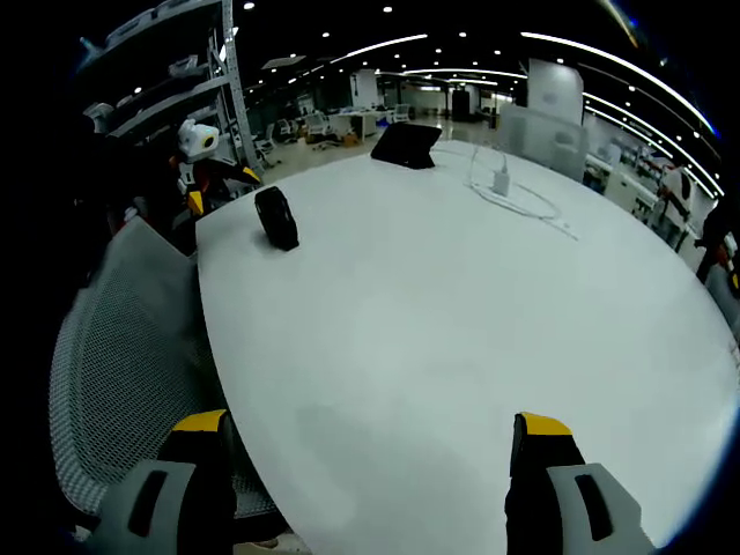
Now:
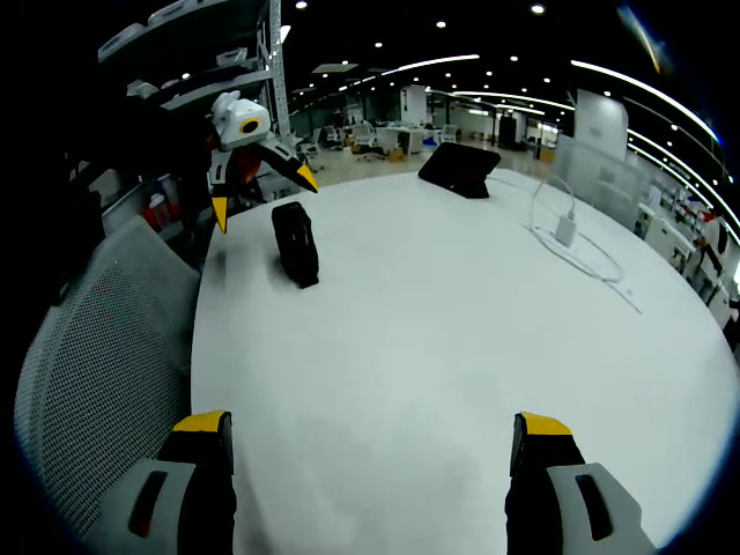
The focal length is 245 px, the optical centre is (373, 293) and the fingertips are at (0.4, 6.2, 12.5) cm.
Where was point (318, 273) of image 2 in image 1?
[298, 246]
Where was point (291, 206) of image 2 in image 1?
[271, 190]
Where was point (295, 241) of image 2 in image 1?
[278, 215]
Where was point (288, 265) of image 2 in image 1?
[273, 237]
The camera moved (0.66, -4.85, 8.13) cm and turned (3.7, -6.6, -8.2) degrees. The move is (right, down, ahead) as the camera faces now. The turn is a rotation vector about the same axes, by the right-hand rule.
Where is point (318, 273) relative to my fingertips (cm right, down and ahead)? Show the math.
Same point in image 1: (298, 246)
Lens distortion: too large to triangulate
Depth by eye ≈ 30.0 cm
Right of the camera = (x - centre x) · depth / focal length = (318 - 373) · 30.0 / 245 = -6.7 cm
Down from the camera = (y - centre y) · depth / focal length = (273 - 293) · 30.0 / 245 = -2.4 cm
Offset = (right, down, depth) - fingertips = (-6.7, -2.4, 30.0) - (0.4, 6.2, 12.5) = (-7.1, -8.6, 17.5) cm
If I closed now, would that point be between the fingertips? no
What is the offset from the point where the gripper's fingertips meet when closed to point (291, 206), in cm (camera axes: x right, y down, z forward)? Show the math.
Same point in image 1: (271, 190)
Lens distortion: too large to triangulate
Depth by eye ≈ 29.0 cm
Right of the camera ≈ -10.5 cm
Down from the camera ≈ -11.2 cm
Offset = (right, down, depth) - fingertips = (-10.5, -11.2, 29.0) - (0.4, 6.2, 12.5) = (-10.9, -17.4, 16.5) cm
If I closed now, would that point be between the fingertips? no
